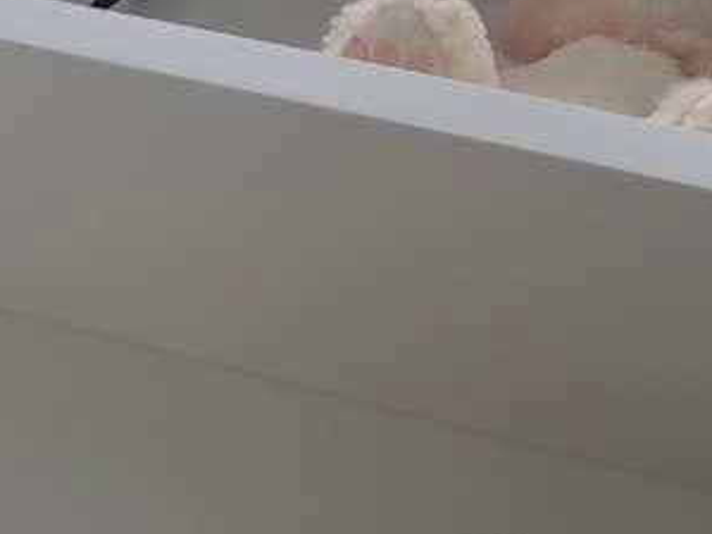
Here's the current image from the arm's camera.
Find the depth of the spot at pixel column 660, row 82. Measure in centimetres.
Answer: It's about 39.4 cm away.
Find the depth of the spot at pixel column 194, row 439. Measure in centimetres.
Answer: It's about 44.4 cm away.
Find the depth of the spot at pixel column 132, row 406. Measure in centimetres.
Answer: It's about 45.6 cm away.
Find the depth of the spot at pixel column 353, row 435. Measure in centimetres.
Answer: It's about 43.6 cm away.
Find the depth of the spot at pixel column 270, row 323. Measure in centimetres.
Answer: It's about 39.3 cm away.
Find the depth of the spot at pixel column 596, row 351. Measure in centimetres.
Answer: It's about 31.7 cm away.
